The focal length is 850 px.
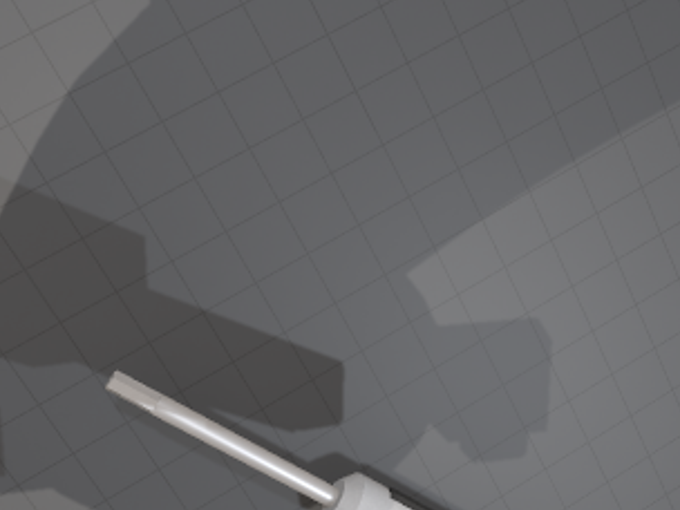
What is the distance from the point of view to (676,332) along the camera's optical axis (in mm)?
201

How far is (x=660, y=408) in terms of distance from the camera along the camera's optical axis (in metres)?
0.203

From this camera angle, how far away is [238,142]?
17.4 cm

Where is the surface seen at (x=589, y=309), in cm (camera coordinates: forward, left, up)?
(19.5, -5.8, -1.3)

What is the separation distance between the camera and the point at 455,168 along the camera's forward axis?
0.183m

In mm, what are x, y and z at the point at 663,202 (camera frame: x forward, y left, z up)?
(194, -75, 12)

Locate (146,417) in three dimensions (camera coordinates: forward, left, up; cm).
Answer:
(17.9, 4.0, -3.4)

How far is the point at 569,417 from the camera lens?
19.9 centimetres

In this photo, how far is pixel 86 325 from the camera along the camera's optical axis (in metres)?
0.174

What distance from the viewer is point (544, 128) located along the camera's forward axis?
7.31 inches

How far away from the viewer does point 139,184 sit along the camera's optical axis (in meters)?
0.171

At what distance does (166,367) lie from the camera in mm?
178
